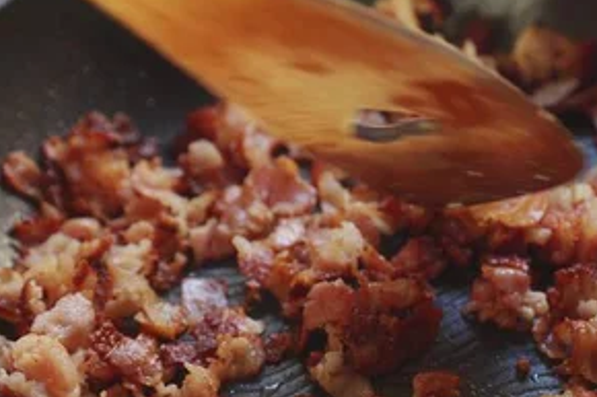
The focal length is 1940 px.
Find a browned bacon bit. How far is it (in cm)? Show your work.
Pixel: (507, 295)
Opposite edges: (480, 266), (534, 321)
Apparent span = sqrt((534 - 480)^2 + (321 - 266)^2) = 77 px
Physical span: about 1.8 cm
Distance from the camera = focal length * physical span / apparent span = 1940 * 1.8 / 77 = 45.4 cm
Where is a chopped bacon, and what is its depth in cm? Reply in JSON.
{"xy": [42, 377], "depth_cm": 43.5}
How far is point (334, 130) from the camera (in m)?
0.442
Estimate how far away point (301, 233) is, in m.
0.479
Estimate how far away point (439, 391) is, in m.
0.437
